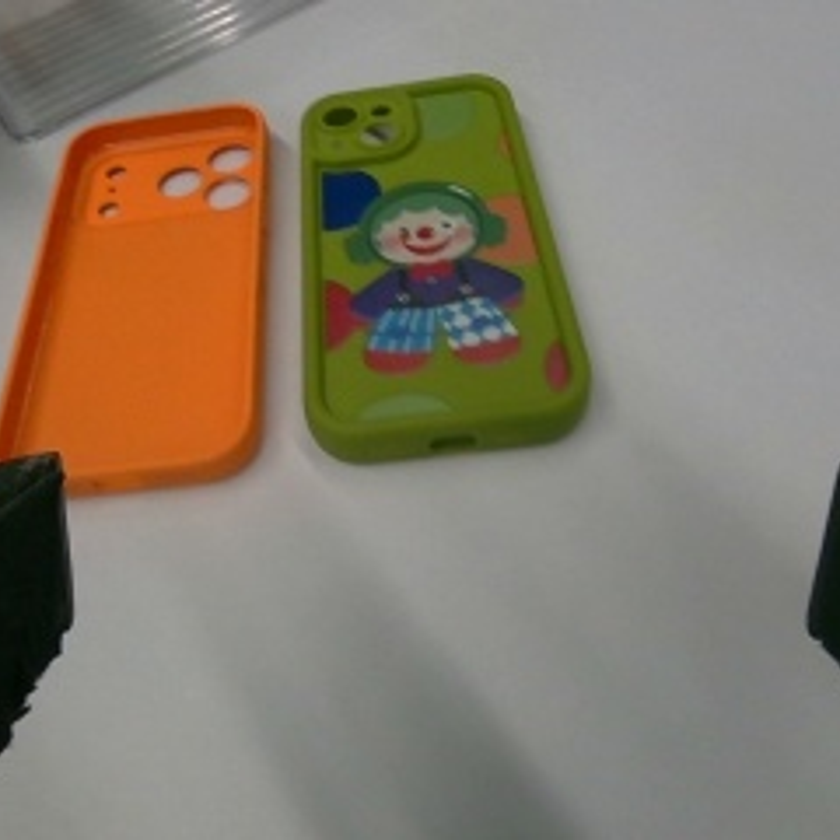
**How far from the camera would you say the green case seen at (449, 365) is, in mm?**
Approx. 203 mm.

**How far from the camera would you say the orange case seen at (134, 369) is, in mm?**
Approx. 230 mm.

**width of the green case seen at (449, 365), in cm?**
Approx. 7.2 cm.

